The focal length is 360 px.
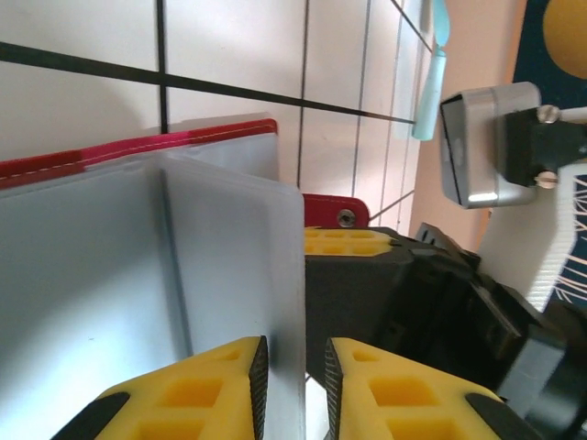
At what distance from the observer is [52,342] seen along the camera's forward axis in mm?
94

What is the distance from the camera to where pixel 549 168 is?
11.3cm

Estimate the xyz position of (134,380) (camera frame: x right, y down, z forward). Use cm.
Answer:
(-3.0, 3.0, 6.8)

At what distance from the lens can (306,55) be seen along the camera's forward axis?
19.9cm

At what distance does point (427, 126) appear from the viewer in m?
0.473

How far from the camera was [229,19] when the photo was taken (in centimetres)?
14.1

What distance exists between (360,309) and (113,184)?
0.292 feet

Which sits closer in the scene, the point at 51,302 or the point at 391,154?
the point at 51,302

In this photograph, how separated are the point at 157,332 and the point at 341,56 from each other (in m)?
0.204

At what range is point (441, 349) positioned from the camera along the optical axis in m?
0.129

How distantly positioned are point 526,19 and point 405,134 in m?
0.265

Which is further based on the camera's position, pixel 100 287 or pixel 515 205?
pixel 515 205

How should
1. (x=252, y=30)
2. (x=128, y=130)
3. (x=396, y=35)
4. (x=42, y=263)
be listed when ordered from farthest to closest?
(x=396, y=35) > (x=252, y=30) > (x=128, y=130) > (x=42, y=263)

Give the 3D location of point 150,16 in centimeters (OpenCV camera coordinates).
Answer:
(-4.3, -6.3, 11.0)

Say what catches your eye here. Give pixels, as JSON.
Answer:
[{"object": "clear leaf", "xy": [233, 267]}]

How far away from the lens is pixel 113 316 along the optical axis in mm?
109

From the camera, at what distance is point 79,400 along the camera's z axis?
0.343 feet

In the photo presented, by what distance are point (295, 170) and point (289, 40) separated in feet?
0.220
